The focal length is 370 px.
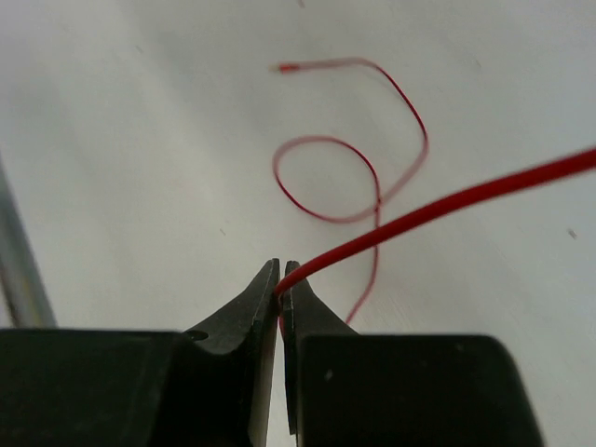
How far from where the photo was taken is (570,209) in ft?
1.135

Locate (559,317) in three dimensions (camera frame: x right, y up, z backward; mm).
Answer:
(232, -78, -321)

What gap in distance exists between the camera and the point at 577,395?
30.3cm

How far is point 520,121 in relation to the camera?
376 millimetres

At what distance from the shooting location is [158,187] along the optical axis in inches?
15.63

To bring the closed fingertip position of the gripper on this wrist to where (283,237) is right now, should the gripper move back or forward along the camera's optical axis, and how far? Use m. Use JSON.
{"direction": "forward", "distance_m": 0.217}

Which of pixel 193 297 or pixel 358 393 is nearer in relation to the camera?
pixel 358 393

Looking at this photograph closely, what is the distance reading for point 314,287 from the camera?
0.349m

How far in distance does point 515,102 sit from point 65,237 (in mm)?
503

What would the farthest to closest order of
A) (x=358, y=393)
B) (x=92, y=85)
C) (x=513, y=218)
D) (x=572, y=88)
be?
(x=92, y=85) → (x=572, y=88) → (x=513, y=218) → (x=358, y=393)

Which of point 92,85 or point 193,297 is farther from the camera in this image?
point 92,85

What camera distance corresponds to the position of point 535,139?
369 mm

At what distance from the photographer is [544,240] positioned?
341mm

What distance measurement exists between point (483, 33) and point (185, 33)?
14.00 inches

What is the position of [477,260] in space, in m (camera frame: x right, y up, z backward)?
(0.169, -0.029, -0.342)

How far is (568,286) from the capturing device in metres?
0.327

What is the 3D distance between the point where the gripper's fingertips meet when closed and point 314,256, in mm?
210

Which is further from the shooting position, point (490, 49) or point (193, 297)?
point (490, 49)

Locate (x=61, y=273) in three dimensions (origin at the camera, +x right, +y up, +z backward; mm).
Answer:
(-249, -47, -380)

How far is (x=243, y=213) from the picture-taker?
1.242 ft

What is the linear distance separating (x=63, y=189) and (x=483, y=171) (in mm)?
455

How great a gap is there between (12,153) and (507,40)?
589 mm

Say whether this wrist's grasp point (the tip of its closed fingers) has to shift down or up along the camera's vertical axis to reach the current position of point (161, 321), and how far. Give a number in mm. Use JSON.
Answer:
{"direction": "down", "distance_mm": 74}

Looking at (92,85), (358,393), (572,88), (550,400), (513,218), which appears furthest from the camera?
(92,85)

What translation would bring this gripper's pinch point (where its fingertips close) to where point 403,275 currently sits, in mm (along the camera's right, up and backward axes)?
(106, -27, -196)

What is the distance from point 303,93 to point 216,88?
0.103m

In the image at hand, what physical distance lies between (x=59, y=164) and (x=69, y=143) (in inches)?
1.07
